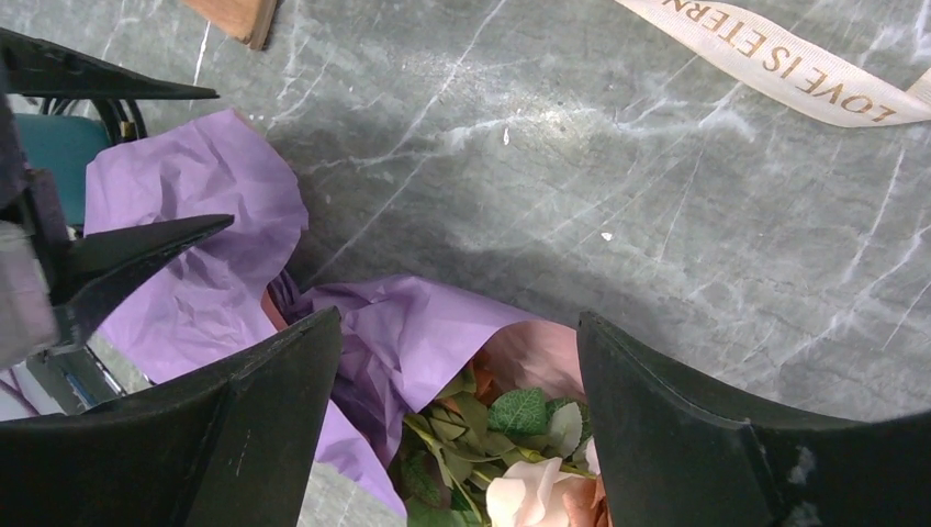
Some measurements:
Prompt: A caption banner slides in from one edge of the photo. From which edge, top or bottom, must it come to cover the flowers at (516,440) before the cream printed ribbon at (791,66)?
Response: Bottom

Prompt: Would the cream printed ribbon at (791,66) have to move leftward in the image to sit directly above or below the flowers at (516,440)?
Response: Yes

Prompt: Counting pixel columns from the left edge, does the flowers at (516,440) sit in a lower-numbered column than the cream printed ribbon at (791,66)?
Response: Yes

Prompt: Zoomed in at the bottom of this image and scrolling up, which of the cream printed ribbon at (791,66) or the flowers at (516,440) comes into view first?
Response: The flowers

